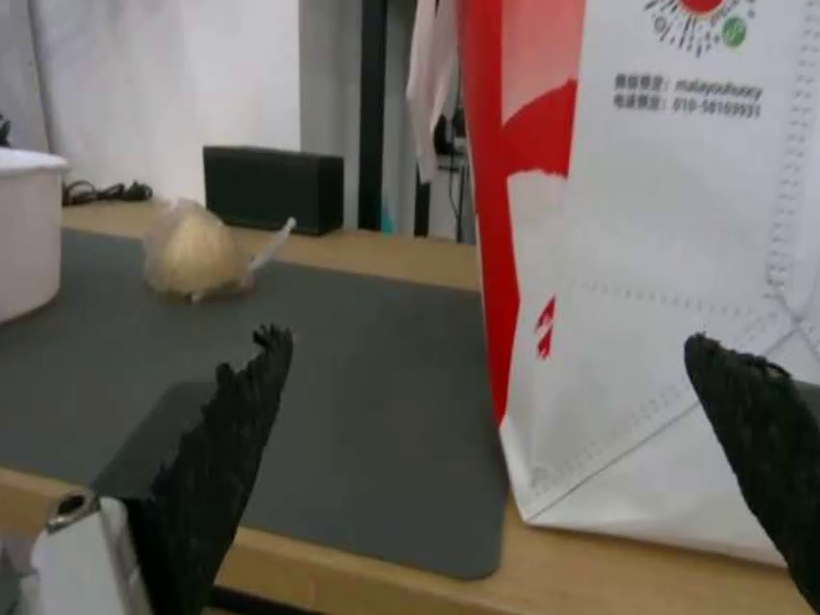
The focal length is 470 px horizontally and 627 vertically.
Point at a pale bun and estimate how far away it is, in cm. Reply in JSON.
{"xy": [194, 251], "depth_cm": 46.5}
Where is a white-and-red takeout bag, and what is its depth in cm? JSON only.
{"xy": [688, 251], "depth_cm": 19.7}
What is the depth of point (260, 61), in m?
0.848
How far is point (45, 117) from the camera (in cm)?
93.4
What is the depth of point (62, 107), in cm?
93.8
